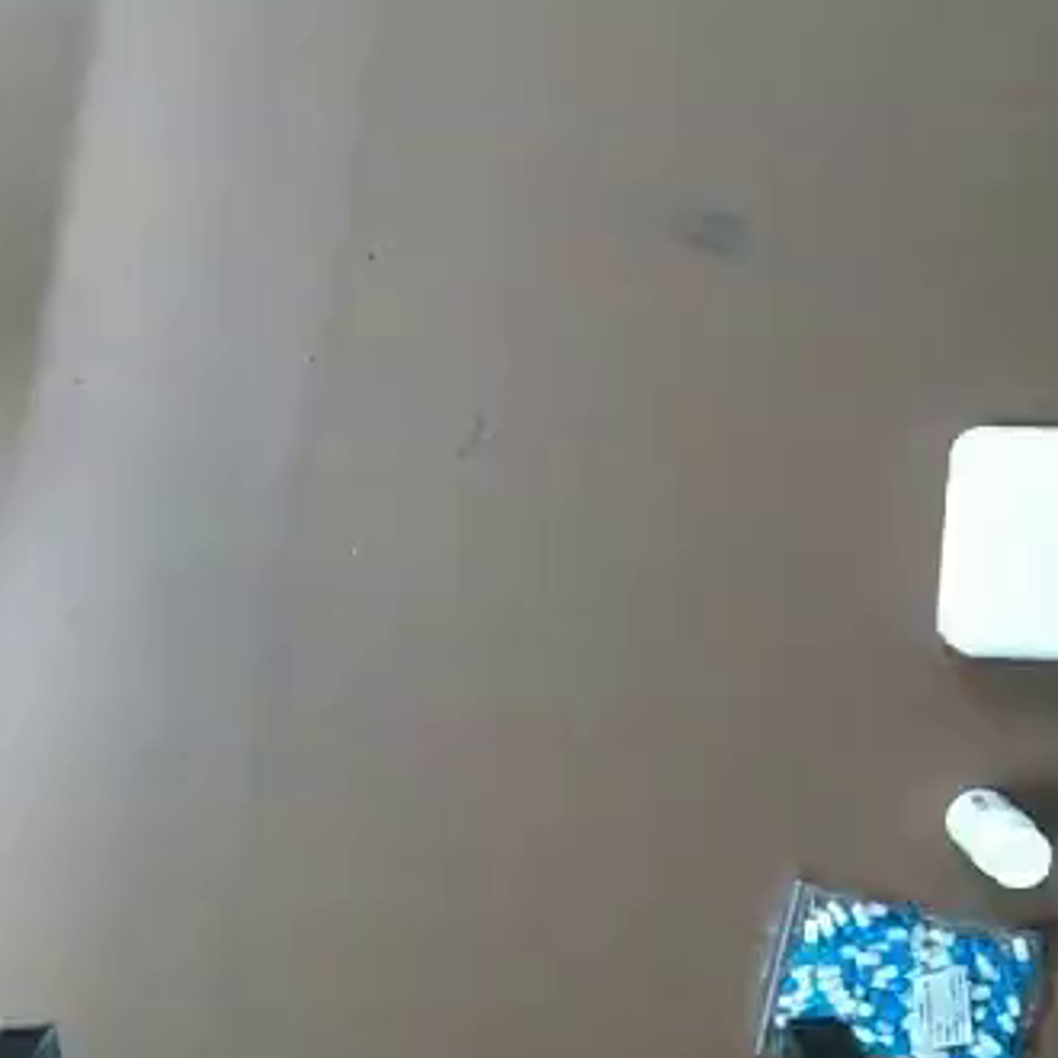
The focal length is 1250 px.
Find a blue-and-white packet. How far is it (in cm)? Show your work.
Pixel: (931, 989)
Endpoints: (768, 964), (1044, 1001)
Size in pixels = √((1044 − 768)² + (1001 − 964)²) = 278 px
Physical size ≈ 14.5 cm
Depth = focal length × physical size ÷ size in pixels = 1250 × 14.5 ÷ 278 = 65.2 cm
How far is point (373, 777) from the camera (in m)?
0.630
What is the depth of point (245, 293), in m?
0.593
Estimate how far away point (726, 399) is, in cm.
59.9
